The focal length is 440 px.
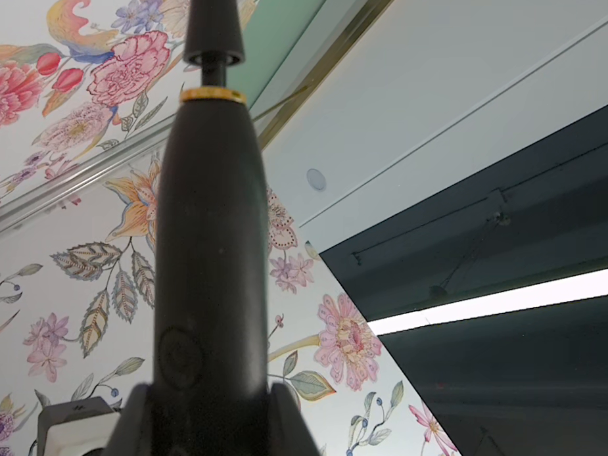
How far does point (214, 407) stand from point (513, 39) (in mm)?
1797

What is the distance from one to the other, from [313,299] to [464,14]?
48.31 inches

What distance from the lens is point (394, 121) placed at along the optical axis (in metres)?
2.119

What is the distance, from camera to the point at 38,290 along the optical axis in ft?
2.311

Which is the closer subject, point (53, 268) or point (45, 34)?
point (45, 34)

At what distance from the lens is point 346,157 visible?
246.3 cm

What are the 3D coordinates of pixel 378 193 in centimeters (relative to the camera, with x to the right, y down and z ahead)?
(36.7, -18.3, 244.4)

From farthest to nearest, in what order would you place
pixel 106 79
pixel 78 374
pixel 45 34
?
pixel 78 374
pixel 106 79
pixel 45 34

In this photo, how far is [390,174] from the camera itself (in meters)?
2.314

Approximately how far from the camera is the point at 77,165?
0.761 meters

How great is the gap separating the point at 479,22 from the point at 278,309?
128.4 centimetres

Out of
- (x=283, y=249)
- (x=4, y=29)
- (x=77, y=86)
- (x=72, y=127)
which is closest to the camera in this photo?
(x=4, y=29)

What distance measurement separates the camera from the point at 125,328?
76.2cm

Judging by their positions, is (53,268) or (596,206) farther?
(596,206)

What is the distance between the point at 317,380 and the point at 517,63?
4.213 feet

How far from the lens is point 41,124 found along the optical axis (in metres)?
0.552

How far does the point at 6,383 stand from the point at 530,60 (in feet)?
5.642

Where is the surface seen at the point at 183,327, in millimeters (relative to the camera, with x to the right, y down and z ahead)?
(-21, 15, 74)

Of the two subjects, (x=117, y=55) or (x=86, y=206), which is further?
(x=86, y=206)

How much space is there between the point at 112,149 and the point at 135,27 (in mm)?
346

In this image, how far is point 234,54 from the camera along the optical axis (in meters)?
0.084

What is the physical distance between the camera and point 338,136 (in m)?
2.399

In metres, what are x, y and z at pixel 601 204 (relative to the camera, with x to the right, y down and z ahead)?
(1.555, -0.150, 2.782)
